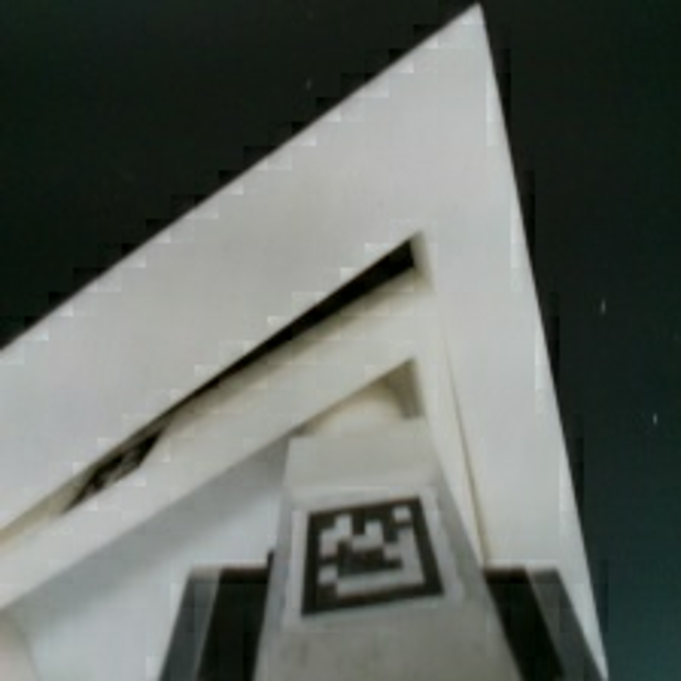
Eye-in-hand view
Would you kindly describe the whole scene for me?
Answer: White, straight-edged pieces meet at a pointed corner against a very dark background. In front of them, a pale block bearing a printed square marker is positioned between two dark gripper fingers. Part of another dark patterned marker is visible in the gap on the left.
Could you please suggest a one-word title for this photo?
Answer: Assembly
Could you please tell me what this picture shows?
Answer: A pale block with a square black-and-white marker sits between dark gripper fingers, near the corner of white angled pieces on a dark surface.
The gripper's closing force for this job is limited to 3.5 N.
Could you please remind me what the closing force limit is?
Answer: 3.5 N
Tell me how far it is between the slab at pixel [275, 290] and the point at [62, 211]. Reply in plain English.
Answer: Going straight from the slab at pixel [275, 290] to the point at [62, 211] covers 66 millimetres.
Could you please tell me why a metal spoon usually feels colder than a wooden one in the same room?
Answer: Metal conducts heat away from your hand faster than wood does.
